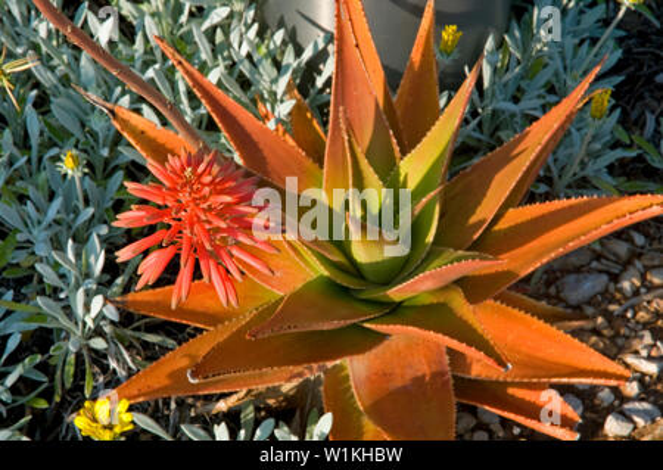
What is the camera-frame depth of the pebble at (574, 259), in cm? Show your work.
Edges: (553, 269), (594, 251)
Real size across the view ≈ 4.1 cm
Size in the image = sqrt((594 - 553)^2 + (269 - 251)^2) = 45 px
Focal length ≈ 990 px
Depth = focal length * real size / size in the image = 990 * 4.1 / 45 = 90.2 cm
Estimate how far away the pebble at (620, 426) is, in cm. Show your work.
Edges: (603, 424), (634, 424)
Real size across the view ≈ 2.5 cm
Size in the image = 634 - 603 = 31 px
Depth = focal length * real size / size in the image = 990 * 2.5 / 31 = 79.8 cm
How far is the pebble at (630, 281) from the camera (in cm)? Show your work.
Edges: (639, 271), (621, 292)
Real size across the view ≈ 2.5 cm
Size in the image = sqrt((639 - 621)^2 + (292 - 271)^2) = 28 px
Depth = focal length * real size / size in the image = 990 * 2.5 / 28 = 88.4 cm
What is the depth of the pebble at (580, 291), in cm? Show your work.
Edges: (557, 287), (609, 282)
Real size across the view ≈ 4.7 cm
Size in the image = sqrt((609 - 557)^2 + (287 - 282)^2) = 52 px
Depth = focal length * real size / size in the image = 990 * 4.7 / 52 = 89.5 cm
